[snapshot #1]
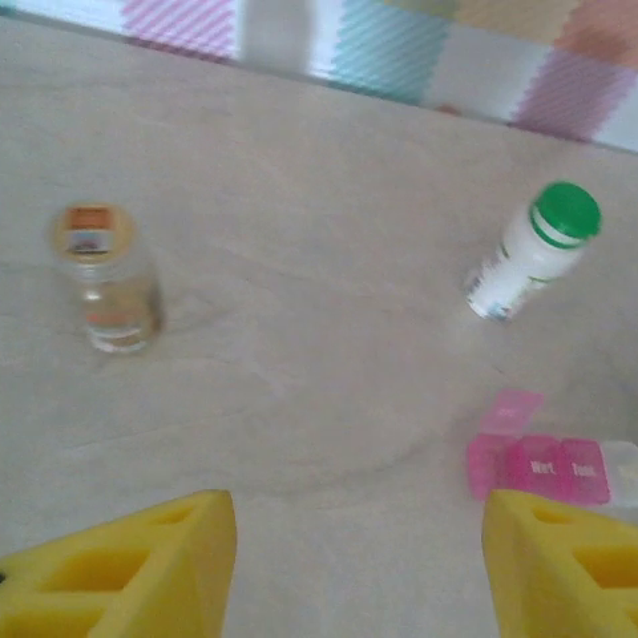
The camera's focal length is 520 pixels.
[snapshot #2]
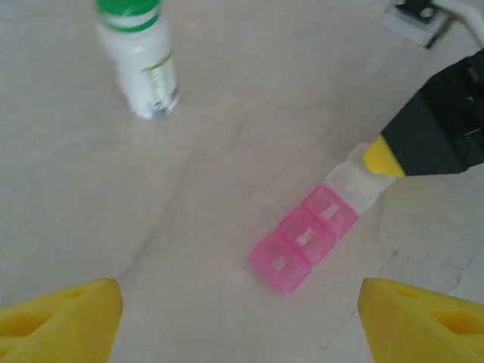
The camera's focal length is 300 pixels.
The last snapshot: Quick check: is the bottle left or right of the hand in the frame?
Left.
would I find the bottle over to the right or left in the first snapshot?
Right.
